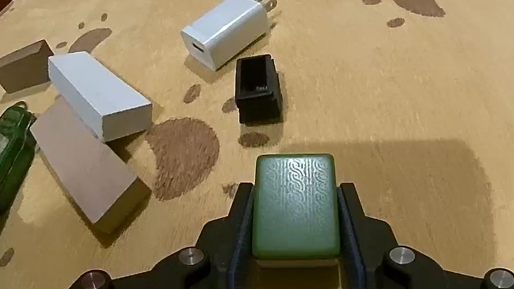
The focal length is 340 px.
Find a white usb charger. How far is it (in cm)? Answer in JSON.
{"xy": [226, 31], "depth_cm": 17.3}
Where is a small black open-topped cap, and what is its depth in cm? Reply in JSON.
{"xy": [258, 89], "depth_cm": 14.3}
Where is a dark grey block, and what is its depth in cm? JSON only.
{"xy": [24, 64], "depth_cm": 17.9}
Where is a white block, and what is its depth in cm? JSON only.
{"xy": [100, 96], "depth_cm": 14.6}
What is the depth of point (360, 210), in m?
0.098
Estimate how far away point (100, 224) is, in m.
0.114
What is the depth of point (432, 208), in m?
0.123
